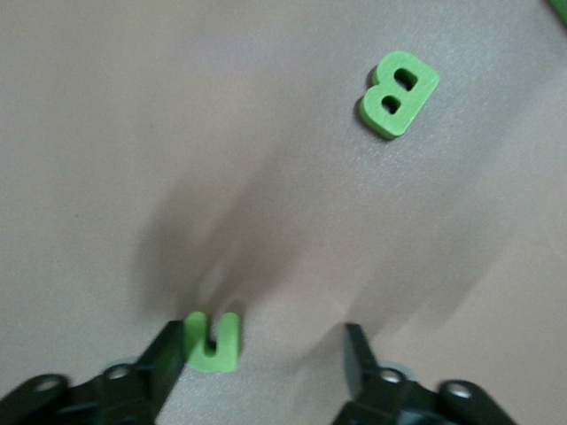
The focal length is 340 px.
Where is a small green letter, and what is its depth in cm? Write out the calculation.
Location: (404, 81)
Edges: (371, 127), (418, 59)
Span in the image = √((418 − 371)² + (127 − 59)²) = 83 px
True span ≈ 3.2 cm
Depth = focal length × true span ÷ span in the image = 340 × 3.2 ÷ 83 = 13.1 cm
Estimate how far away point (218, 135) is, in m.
0.147
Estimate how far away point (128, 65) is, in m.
0.145
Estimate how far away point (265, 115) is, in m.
0.147
